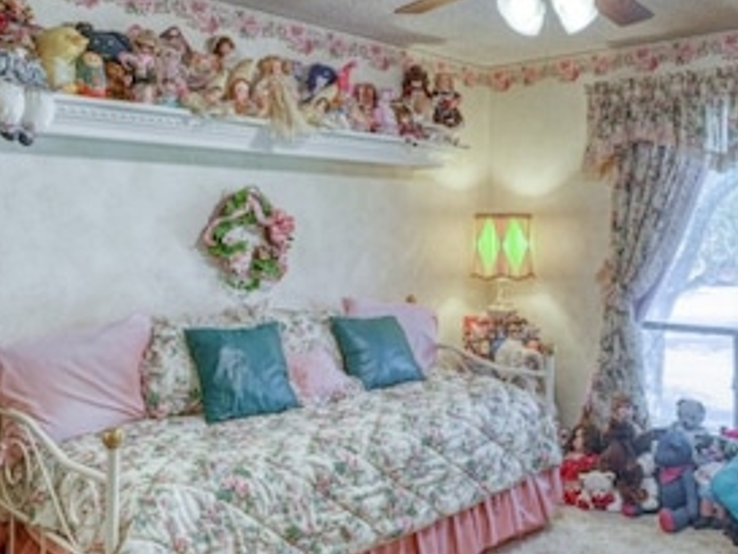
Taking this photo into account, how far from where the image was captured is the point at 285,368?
12.1 ft

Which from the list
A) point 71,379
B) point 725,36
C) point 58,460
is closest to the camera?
point 58,460

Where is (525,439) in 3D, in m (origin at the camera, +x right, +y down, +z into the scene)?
(0.77, 0.77, 3.81)

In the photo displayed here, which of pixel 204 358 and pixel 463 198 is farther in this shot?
pixel 463 198

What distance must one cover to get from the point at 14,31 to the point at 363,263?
2.04 metres

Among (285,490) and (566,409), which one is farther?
(566,409)

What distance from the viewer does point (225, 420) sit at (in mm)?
3455

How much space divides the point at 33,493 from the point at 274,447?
80 centimetres

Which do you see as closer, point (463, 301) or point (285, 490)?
point (285, 490)

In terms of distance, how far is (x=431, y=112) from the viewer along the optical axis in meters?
4.63

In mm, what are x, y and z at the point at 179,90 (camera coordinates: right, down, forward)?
(-780, -815, 3634)

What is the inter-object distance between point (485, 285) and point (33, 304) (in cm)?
268

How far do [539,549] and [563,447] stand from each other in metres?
1.12

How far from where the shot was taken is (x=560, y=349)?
190 inches

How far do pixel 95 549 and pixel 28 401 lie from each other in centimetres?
80

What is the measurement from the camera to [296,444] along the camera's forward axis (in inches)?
123

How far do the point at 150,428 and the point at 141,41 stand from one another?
1601 millimetres

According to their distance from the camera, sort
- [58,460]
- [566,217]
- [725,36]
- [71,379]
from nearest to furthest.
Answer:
[58,460] → [71,379] → [725,36] → [566,217]

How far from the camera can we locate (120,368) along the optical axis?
3523mm

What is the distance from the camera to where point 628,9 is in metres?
2.62

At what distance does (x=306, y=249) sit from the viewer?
4386 millimetres

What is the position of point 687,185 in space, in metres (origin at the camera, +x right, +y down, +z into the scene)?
(1.75, -0.50, 4.13)

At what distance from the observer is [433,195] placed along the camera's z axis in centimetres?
493
